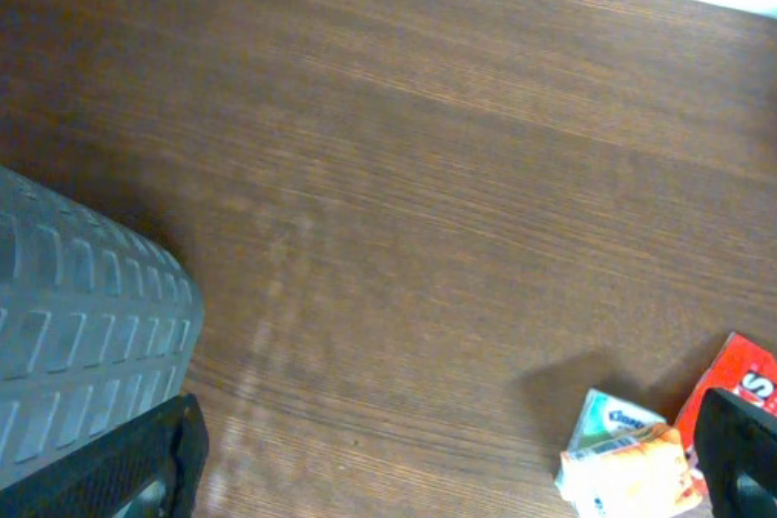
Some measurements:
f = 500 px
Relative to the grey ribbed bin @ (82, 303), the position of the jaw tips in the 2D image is lower.
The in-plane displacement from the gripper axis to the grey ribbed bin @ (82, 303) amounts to 0.170 meters to the left and 0.052 meters down.
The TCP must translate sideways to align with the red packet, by 0.215 meters to the right.
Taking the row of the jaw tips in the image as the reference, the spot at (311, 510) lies below it.
